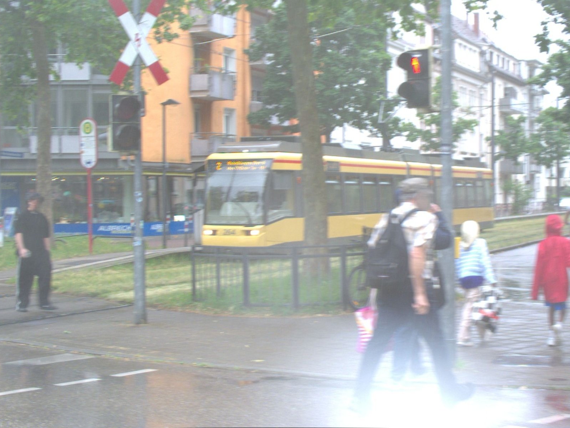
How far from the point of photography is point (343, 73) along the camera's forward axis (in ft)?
163

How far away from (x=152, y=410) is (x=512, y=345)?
17.3 feet

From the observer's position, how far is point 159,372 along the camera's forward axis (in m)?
11.6

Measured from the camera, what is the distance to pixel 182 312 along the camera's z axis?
61.4 ft

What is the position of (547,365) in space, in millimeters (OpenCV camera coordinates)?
(2574, 1477, 12008)

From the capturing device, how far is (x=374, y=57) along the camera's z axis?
164ft

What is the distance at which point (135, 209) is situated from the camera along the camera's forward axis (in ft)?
157

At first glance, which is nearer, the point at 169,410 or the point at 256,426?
the point at 256,426

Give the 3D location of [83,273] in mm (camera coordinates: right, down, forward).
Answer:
(-4564, 1341, 27636)

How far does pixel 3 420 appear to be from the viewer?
921 centimetres

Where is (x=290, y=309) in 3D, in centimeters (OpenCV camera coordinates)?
(8, 135, 1749)

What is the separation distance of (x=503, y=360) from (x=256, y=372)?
99.6 inches

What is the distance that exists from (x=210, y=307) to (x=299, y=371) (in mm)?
6948

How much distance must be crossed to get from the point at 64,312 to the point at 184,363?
668cm

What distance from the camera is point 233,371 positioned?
1181 cm

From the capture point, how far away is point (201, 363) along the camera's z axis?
40.7ft

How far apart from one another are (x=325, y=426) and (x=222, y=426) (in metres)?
0.73

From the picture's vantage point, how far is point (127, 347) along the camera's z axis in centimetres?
1410

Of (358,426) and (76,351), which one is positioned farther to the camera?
(76,351)

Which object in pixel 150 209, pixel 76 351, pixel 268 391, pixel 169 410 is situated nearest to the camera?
pixel 169 410

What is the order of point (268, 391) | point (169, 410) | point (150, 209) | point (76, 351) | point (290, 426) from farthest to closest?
point (150, 209) > point (76, 351) > point (268, 391) > point (169, 410) > point (290, 426)

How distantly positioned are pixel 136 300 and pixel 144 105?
26553mm

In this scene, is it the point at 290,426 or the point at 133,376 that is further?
the point at 133,376
